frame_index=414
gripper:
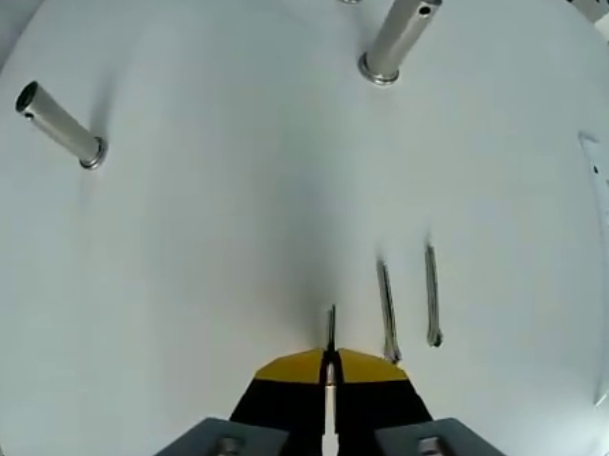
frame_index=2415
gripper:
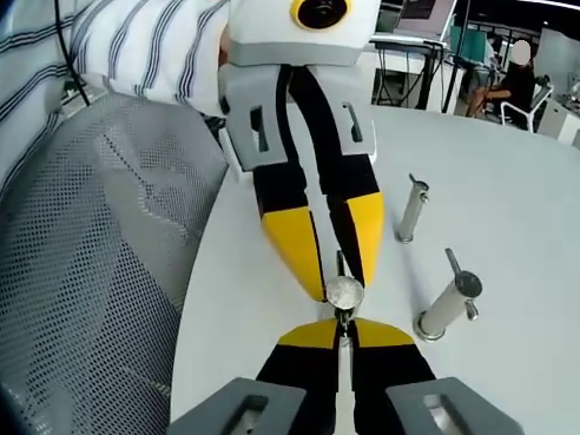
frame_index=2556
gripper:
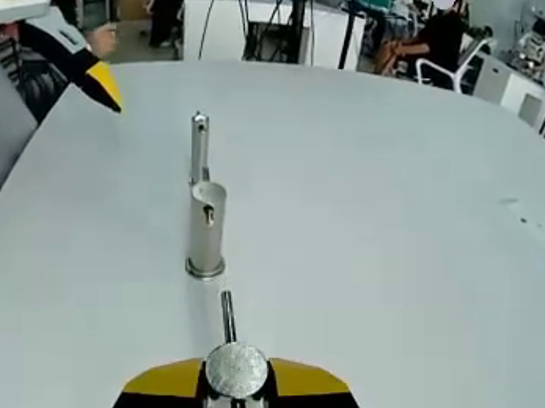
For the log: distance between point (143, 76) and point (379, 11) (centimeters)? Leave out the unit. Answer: 164
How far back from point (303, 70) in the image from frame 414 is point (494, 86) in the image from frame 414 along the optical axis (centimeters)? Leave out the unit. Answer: 2
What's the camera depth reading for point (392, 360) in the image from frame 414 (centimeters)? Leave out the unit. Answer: 12
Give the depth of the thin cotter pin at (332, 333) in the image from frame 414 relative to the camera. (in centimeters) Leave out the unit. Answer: 12
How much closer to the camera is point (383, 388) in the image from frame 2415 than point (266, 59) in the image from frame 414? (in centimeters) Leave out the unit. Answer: 9
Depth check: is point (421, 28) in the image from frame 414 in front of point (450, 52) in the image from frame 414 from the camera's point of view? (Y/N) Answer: Y
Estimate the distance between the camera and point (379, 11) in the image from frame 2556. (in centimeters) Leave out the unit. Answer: 159
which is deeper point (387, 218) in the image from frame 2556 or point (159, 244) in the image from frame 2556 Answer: point (387, 218) in the image from frame 2556
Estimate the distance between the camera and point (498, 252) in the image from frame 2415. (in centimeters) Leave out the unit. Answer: 19
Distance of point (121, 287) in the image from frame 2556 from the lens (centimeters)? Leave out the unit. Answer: 19
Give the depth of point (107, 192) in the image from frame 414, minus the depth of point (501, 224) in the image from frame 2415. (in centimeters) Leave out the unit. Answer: -10
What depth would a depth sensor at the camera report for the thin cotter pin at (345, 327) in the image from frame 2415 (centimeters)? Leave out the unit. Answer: 11
